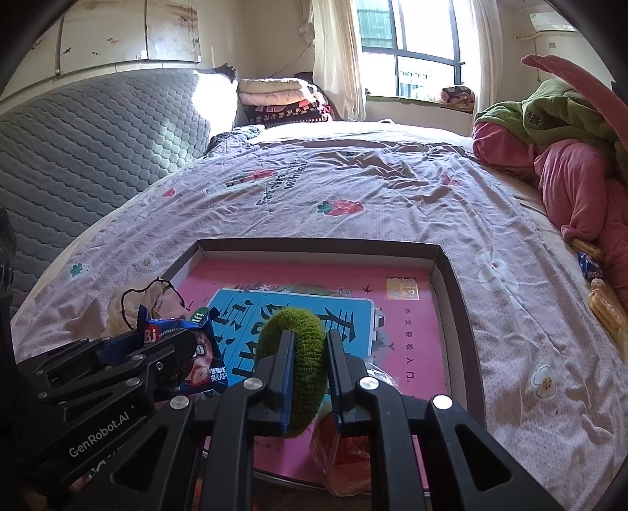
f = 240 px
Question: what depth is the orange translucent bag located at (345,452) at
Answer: 8.0 cm.

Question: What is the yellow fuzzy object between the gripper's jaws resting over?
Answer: The fuzzy object between the jaws is green, not yellow, and it is over an open box with a pink interior.

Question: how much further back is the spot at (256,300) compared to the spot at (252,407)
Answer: 17.0 cm.

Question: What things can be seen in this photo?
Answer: A black gripper, a fuzzy green object, a pink-lined box, snack packs, a bed with a patterned sheet, a grey quilted headboard, folded bedding, a pink and green heap of fabric, curtains and a window.

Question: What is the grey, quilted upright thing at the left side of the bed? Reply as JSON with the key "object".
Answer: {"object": "headboard"}

